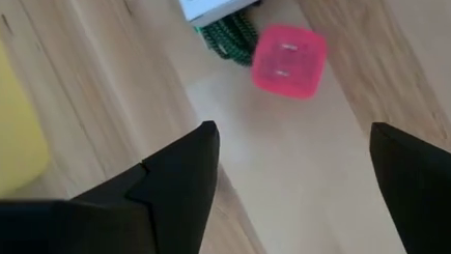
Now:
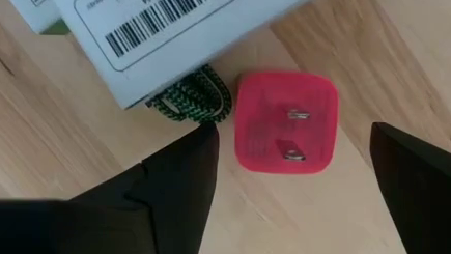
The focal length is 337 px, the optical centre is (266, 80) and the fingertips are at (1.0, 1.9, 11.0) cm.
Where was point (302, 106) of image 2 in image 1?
[301, 50]
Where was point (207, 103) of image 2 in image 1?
[245, 47]
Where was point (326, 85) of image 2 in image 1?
[320, 39]
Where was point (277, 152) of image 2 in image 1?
[280, 79]
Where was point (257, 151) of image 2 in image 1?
[267, 76]
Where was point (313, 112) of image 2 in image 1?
[308, 55]
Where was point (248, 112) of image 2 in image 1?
[265, 50]
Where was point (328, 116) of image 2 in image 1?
[318, 60]
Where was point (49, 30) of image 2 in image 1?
out of view
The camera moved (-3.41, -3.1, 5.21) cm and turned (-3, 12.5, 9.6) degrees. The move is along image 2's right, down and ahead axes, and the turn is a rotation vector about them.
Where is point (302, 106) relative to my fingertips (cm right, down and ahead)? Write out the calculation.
Match in image 1: (301, 50)
Lens distortion: small
Corrected for the turn = (301, 50) rotated by (3, -12.5, -9.6) degrees = (220, 33)
Disparity in x = 220 - 302 = -82 px
Pixels from centre = 220 - 266 = -46 px
Depth = (focal length * move right - pixels from centre * move ahead) / disparity = (337 * (-3.41) - (-46) * 5.21) / (-82) = (-1149.17 - (-239.66)) / (-82) = -909.51 / (-82) = 11.1 cm
Right of the camera = (x - centre x) * depth / focal length = (302 - 266) * 11.1 / 337 = 1.2 cm
Down from the camera = (y - centre y) * depth / focal length = (106 - 80) * 11.1 / 337 = 0.9 cm
From the fingertips = (right, down, depth) - fingertips = (1.2, 0.9, 11.1) - (1.0, 1.9, 11.0) = (0.2, -1.0, 0.1) cm
Is that point where the fingertips would close? yes
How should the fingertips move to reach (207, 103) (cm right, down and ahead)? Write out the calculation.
Match in image 1: (245, 47)
Lens distortion: small
Corrected for the turn = (245, 47) rotated by (3, -12.5, -9.6) degrees = (162, 38)
Disparity in y = 38 - 103 = -65 px
Pixels from centre = 38 - 80 = -42 px
Depth = (focal length * move down - pixels from centre * move ahead) / disparity = (337 * (-3.1) - (-42) * 5.21) / (-65) = (-1044.7 - (-218.82)) / (-65) = -825.88 / (-65) = 12.7 cm
Right of the camera = (x - centre x) * depth / focal length = (207 - 266) * 12.7 / 337 = -2.2 cm
Down from the camera = (y - centre y) * depth / focal length = (103 - 80) * 12.7 / 337 = 0.9 cm
From the fingertips = (right, down, depth) - fingertips = (-2.2, 0.9, 12.7) - (1.0, 1.9, 11.0) = (-3.2, -1.0, 1.7) cm
Is that point where the fingertips would close? no
